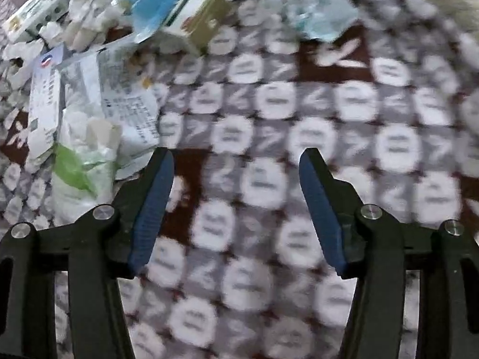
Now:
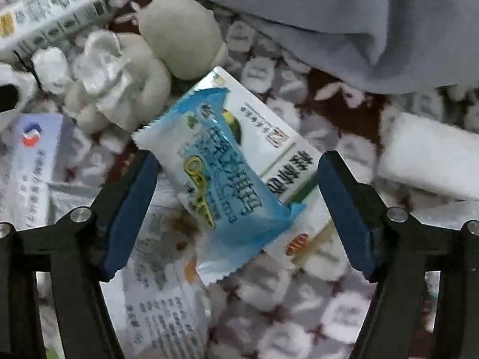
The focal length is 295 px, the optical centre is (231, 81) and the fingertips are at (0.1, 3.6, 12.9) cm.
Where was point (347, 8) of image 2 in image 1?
out of view
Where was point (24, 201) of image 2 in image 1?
[45, 92]
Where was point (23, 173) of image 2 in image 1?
[43, 80]
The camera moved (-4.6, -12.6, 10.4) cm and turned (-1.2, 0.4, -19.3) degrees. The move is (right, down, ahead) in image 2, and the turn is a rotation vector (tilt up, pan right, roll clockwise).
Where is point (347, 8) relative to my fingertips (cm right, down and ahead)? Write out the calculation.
Same point in image 1: out of view, so can't triangulate
Depth ~ 15.4 cm
Right of the camera ~ 6.5 cm
Down from the camera ~ -4.1 cm
Offset = (right, down, depth) - fingertips = (6.5, -4.1, 15.4) - (0.1, 3.6, 12.9) = (6.4, -7.7, 2.5) cm
Between the fingers? no
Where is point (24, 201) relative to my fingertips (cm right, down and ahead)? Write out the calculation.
Same point in image 1: (45, 92)
Lens distortion: too large to triangulate
Depth ~ 13.5 cm
Right of the camera ~ -12.6 cm
Down from the camera ~ 7.3 cm
Offset = (right, down, depth) - fingertips = (-12.6, 7.3, 13.5) - (0.1, 3.6, 12.9) = (-12.7, 3.7, 0.6) cm
Between the fingers? no
